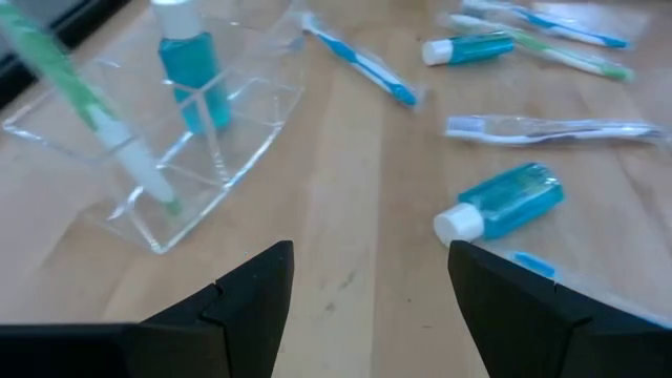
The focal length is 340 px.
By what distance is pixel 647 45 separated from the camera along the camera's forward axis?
38.0 cm

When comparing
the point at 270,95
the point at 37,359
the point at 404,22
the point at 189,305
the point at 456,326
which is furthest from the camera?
the point at 404,22

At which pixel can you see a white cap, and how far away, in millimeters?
(459, 224), 196 millimeters

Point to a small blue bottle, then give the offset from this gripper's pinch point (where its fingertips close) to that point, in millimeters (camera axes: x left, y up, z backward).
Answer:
[194, 79], offset (103, 92, -109)

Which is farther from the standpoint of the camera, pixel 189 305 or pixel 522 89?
pixel 522 89

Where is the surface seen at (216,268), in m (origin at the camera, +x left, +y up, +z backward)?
(0.070, -0.043, -0.194)

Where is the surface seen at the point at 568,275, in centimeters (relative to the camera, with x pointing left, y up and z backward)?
(-13.7, -5.0, -20.1)

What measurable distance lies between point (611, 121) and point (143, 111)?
15.43 inches

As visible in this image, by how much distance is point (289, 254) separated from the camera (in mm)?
98

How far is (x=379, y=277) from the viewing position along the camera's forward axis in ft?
0.641

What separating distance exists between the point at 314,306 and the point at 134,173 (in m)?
0.122

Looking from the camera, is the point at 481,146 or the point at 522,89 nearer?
the point at 481,146

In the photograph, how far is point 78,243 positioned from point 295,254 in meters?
0.129

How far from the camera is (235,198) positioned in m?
0.225

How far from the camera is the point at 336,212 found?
8.73 inches

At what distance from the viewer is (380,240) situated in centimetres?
21.0

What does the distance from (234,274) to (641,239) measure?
261 millimetres

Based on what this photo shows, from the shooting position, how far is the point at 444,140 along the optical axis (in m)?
0.269

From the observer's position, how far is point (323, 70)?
12.61 inches

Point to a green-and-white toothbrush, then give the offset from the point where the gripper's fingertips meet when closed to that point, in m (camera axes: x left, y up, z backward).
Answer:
(95, 117), offset (0.133, 0.057, -0.060)
